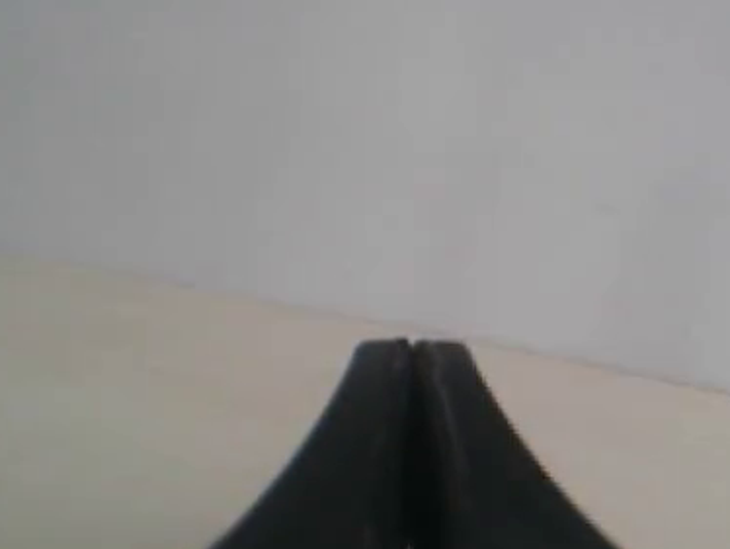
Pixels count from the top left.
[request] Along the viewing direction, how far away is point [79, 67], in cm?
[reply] About 63.4 cm
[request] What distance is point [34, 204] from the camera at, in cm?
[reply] About 68.0 cm
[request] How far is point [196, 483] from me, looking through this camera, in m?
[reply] About 0.507 m
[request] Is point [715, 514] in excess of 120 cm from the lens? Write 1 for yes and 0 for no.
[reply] 0
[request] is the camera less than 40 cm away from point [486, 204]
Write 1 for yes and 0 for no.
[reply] 0
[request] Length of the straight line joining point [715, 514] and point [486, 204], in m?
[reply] About 0.240 m
